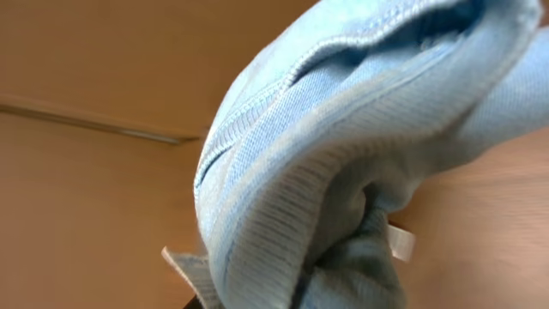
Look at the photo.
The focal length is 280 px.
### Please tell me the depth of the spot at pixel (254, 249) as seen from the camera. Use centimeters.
6.8 centimeters.

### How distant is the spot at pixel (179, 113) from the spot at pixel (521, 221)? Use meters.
About 0.499 meters, straight-line.

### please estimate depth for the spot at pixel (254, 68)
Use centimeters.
Around 9.1 centimeters.

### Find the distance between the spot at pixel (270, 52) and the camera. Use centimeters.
That's 8.8 centimeters.

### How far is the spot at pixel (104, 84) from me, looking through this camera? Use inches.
Around 14.6 inches.

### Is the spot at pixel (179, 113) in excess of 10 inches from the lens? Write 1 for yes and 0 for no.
1

